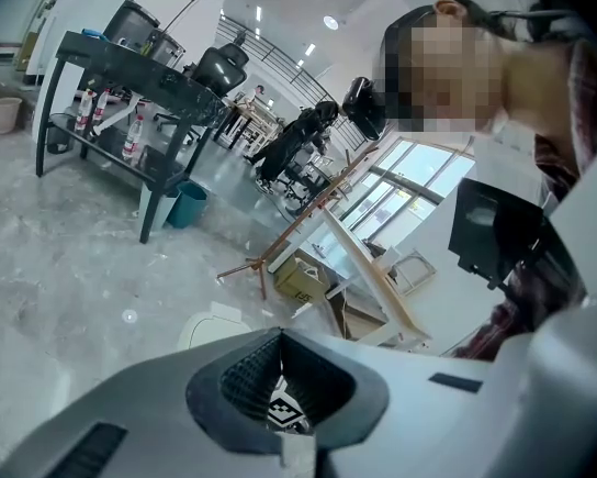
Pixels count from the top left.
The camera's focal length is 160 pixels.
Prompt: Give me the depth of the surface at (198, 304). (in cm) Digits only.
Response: 80.8

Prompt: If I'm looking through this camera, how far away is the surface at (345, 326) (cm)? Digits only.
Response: 171.7

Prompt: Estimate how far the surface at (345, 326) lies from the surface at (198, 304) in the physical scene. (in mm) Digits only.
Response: 1560

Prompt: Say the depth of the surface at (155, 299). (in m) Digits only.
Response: 0.628

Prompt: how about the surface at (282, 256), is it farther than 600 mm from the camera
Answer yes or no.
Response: yes

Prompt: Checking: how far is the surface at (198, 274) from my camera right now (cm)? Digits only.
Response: 97.2

